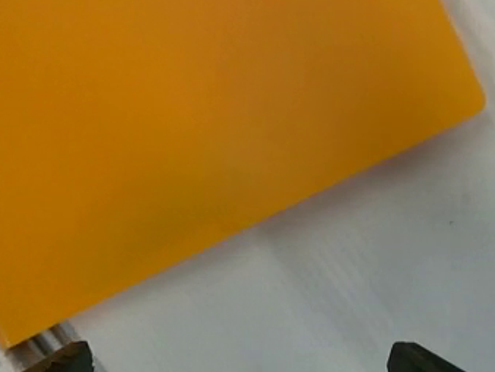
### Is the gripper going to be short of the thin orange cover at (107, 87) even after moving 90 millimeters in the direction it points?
Yes

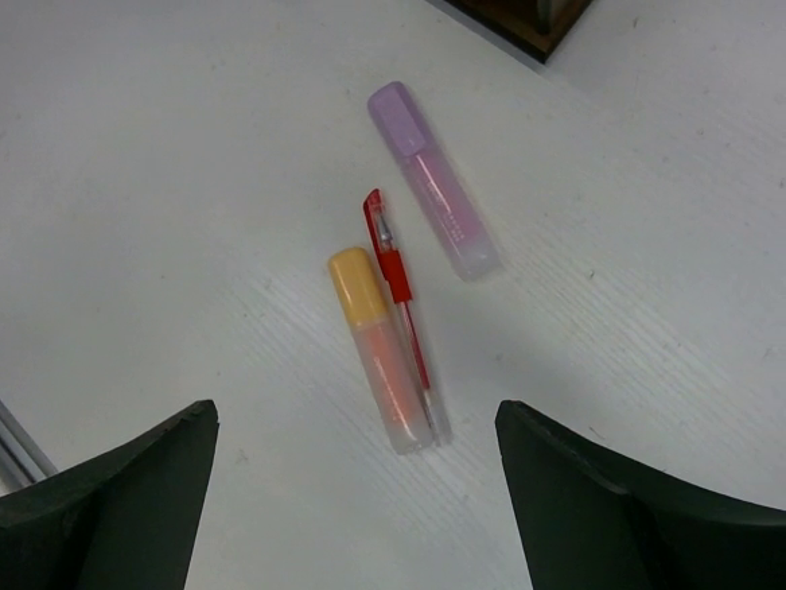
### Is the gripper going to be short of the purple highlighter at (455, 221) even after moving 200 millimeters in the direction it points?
No

